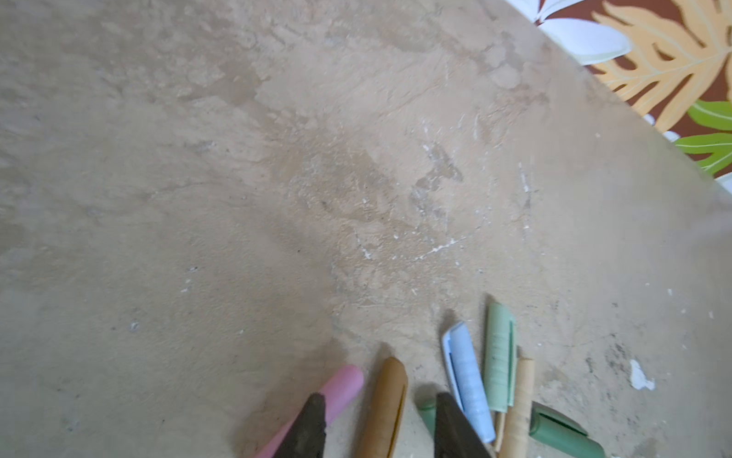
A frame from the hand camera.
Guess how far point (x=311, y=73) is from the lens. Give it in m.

About 0.205 m

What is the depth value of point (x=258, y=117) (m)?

About 0.180 m

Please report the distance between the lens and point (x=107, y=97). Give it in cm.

About 15.4 cm

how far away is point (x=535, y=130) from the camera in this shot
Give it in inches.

About 11.2 in

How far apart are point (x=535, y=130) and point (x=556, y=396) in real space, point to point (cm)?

About 21.1 cm

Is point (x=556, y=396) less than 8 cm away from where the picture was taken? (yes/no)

No

